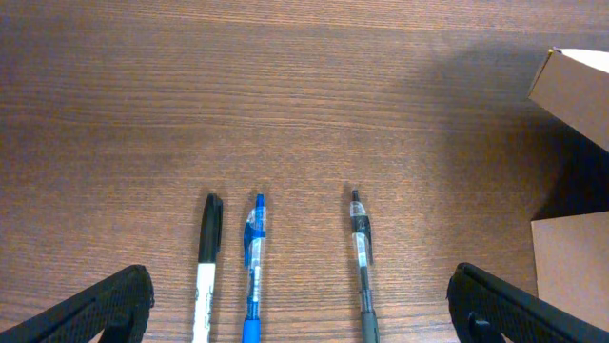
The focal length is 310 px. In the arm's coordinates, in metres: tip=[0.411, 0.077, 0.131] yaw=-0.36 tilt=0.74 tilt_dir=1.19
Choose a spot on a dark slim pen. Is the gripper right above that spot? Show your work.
Dark slim pen: at (360, 222)
Where the gripper would land: (300, 270)
Error right in the image: about 0.045 m
Error up in the image: about 0.035 m
Image right, in the arm's axes = (cos(yaw), sin(yaw)) = (cos(-0.36), sin(-0.36)) = (0.936, -0.352)
Image up, in the arm's axes = (-sin(yaw), cos(yaw)) = (0.352, 0.936)
Move = error right * image right + error up * image up = 0.045 * (0.936, -0.352) + 0.035 * (0.352, 0.936) = (0.054, 0.017) m
Target = tip + move = (0.411, 0.077) + (0.054, 0.017) = (0.465, 0.094) m
Distance to move = sqrt(0.054^2 + 0.017^2) = 0.057 m
Lined up (within 0.02 m)? 0.057 >= 0.02, so no
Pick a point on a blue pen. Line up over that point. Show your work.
Blue pen: at (254, 233)
Where the gripper would land: (300, 270)
Error right in the image: about -0.034 m
Error up in the image: about 0.026 m
Image right, in the arm's axes = (cos(yaw), sin(yaw)) = (cos(-0.36), sin(-0.36)) = (0.936, -0.352)
Image up, in the arm's axes = (-sin(yaw), cos(yaw)) = (0.352, 0.936)
Move = error right * image right + error up * image up = -0.034 * (0.936, -0.352) + 0.026 * (0.352, 0.936) = (-0.023, 0.036) m
Target = tip + move = (0.411, 0.077) + (-0.023, 0.036) = (0.388, 0.113) m
Distance to move = sqrt((-0.023)^2 + 0.036^2) = 0.043 m
Lined up to begin with (within 0.02 m)? 0.043 >= 0.02, so no
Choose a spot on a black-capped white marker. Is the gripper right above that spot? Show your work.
Black-capped white marker: at (212, 212)
Where the gripper would land: (300, 270)
Error right in the image: about -0.065 m
Error up in the image: about 0.041 m
Image right, in the arm's axes = (cos(yaw), sin(yaw)) = (cos(-0.36), sin(-0.36)) = (0.936, -0.352)
Image up, in the arm's axes = (-sin(yaw), cos(yaw)) = (0.352, 0.936)
Move = error right * image right + error up * image up = -0.065 * (0.936, -0.352) + 0.041 * (0.352, 0.936) = (-0.046, 0.061) m
Target = tip + move = (0.411, 0.077) + (-0.046, 0.061) = (0.365, 0.138) m
Distance to move = sqrt((-0.046)^2 + 0.061^2) = 0.076 m
Lined up (within 0.02 m)? 0.076 >= 0.02, so no
